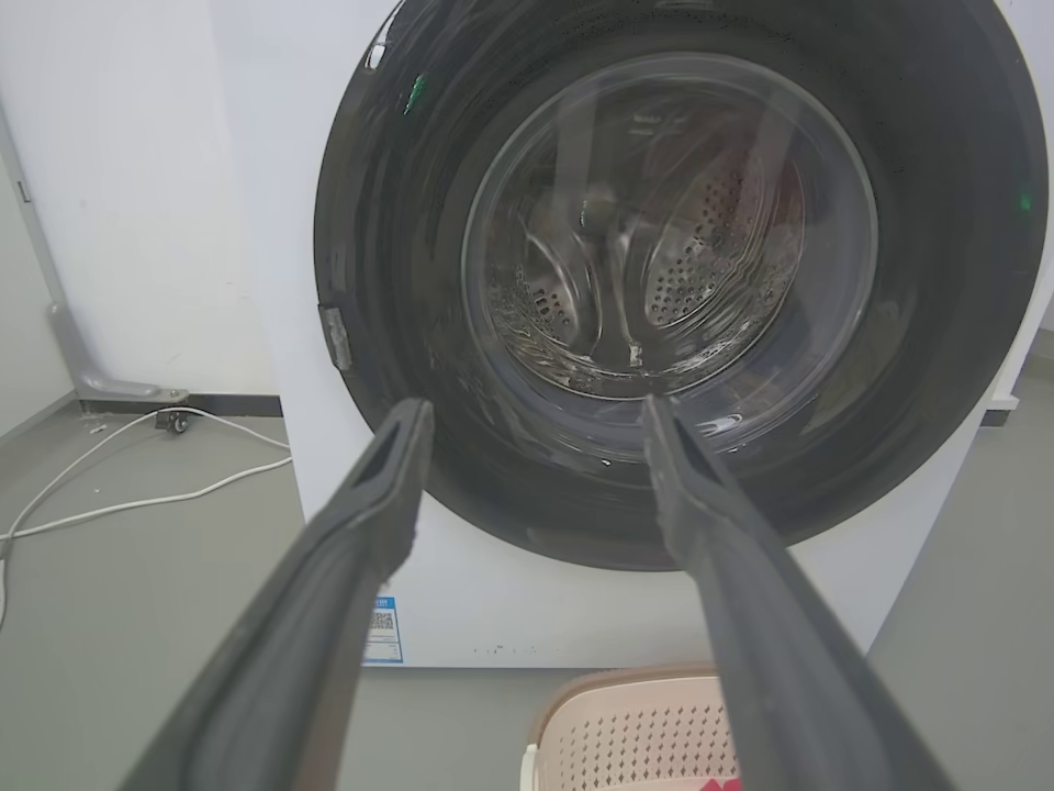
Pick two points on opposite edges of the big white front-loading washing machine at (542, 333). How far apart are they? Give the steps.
True span ≈ 54.3 cm
Opposite edges: (270, 333), (1015, 333)
Span in the image = 1015 - 270 = 745 px
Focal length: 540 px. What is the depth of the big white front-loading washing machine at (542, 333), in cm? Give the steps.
Depth = focal length · true span / span in the image = 540 · 54.3 / 745 = 39.4 cm
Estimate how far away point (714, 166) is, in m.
0.41
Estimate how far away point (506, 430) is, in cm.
44.6
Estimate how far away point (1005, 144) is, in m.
0.32
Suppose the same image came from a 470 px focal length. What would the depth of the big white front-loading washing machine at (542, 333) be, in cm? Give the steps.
Depth = focal length · true span / span in the image = 470 · 54.3 / 745 = 34.3 cm
